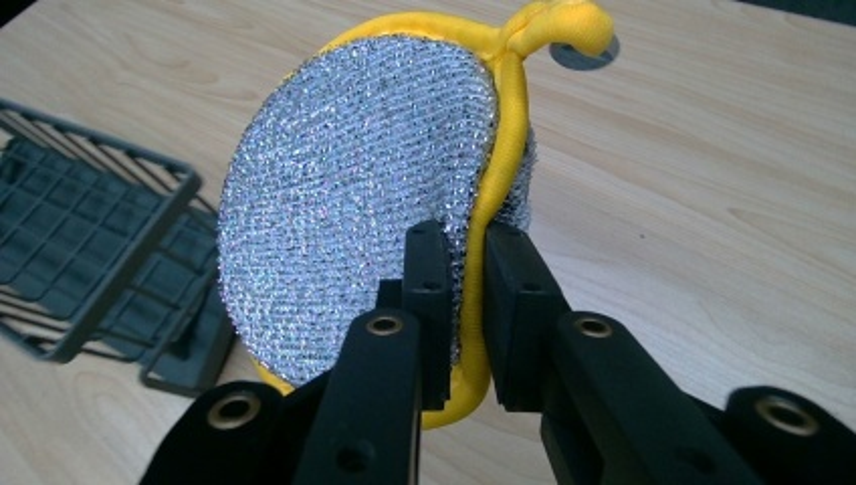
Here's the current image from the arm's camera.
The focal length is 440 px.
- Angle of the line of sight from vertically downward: 28 deg
